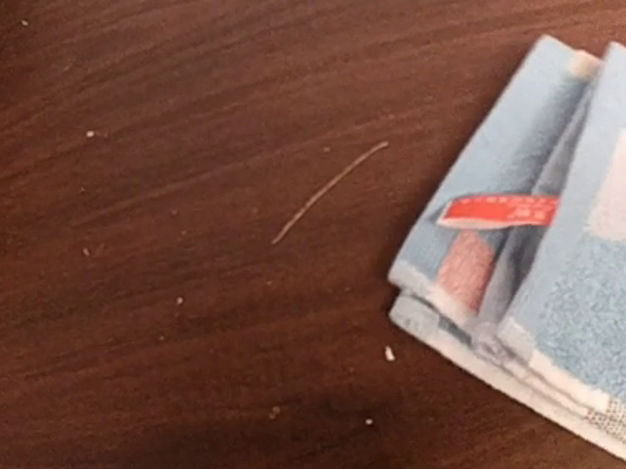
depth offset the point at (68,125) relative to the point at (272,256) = 0.04 m
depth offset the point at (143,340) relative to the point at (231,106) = -0.04 m
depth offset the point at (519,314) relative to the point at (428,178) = -0.04 m
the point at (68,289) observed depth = 0.19 m
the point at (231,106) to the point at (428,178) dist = 0.08 m
